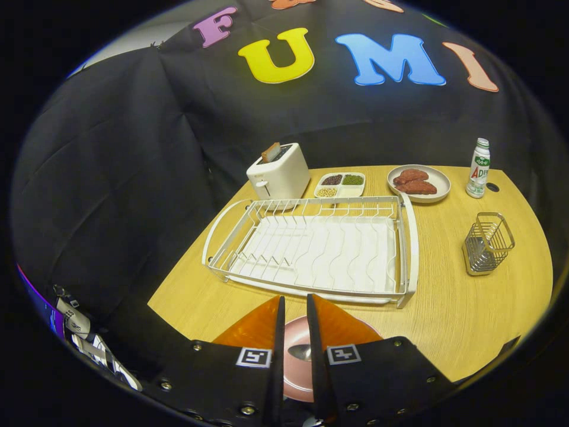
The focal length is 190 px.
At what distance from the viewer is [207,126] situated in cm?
78.9

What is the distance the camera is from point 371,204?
474 mm

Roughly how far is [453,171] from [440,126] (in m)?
0.197

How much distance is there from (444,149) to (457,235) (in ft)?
1.521

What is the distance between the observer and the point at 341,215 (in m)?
0.471

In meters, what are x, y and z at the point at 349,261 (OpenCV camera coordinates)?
(0.128, 0.108, 0.354)

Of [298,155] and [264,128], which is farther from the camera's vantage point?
[264,128]

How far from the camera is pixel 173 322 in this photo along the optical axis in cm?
34.1

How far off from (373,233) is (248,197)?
483 mm

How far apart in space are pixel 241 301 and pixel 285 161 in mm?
416

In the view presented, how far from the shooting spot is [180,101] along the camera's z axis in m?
0.704

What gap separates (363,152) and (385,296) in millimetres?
622

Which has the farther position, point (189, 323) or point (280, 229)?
point (280, 229)

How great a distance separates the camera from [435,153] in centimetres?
54.6

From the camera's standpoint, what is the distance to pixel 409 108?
18.93 inches

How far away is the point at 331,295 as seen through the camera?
29.1 cm

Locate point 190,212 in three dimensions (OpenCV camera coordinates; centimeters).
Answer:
(-47.5, -1.3, 90.2)

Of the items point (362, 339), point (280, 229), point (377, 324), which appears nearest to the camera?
point (362, 339)

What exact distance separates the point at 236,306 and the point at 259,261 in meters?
0.129

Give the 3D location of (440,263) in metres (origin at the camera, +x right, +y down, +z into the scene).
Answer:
(0.299, 0.107, 0.275)

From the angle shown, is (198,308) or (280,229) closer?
(198,308)

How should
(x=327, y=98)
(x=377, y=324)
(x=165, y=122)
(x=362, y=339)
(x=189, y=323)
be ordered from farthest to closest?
(x=165, y=122)
(x=327, y=98)
(x=189, y=323)
(x=377, y=324)
(x=362, y=339)

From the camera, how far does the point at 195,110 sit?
0.731 metres
